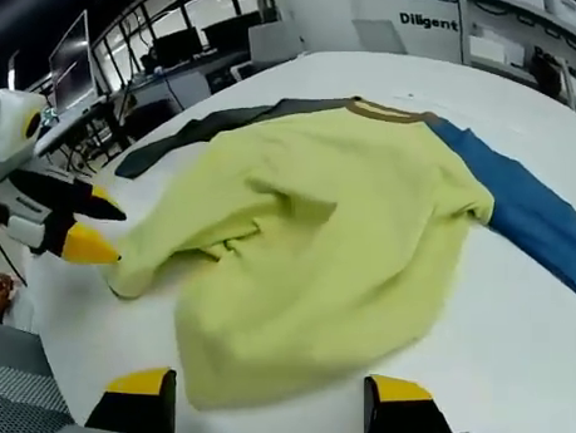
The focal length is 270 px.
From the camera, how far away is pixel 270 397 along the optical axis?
109mm

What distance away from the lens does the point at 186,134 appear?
0.397 metres

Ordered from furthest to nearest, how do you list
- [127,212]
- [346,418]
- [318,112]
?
1. [318,112]
2. [127,212]
3. [346,418]

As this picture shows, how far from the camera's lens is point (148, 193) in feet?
0.963

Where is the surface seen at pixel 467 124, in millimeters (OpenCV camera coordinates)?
(260, -142, 304)

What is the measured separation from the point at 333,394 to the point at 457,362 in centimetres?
7.0

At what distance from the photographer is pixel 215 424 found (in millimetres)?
99

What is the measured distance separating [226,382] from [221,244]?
102 millimetres

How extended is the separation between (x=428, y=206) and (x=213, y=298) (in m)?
0.170

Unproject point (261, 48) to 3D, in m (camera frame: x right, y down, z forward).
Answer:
(-0.184, -1.450, 1.928)

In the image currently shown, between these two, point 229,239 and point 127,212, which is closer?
point 229,239

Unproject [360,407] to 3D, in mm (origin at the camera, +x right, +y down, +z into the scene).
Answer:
(37, 88, 98)

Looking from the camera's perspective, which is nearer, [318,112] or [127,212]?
[127,212]

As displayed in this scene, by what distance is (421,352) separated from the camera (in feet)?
0.369

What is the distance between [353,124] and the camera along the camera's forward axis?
31.4 centimetres

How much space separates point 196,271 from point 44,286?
224mm

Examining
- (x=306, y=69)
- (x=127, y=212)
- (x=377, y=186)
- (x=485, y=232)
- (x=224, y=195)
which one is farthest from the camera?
(x=306, y=69)

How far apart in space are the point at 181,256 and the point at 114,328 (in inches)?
3.12

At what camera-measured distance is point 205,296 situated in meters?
0.148

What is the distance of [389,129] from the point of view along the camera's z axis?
29.4 centimetres

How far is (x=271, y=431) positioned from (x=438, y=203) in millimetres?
194

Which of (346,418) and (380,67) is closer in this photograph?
(346,418)

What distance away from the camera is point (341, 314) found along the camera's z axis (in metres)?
0.138
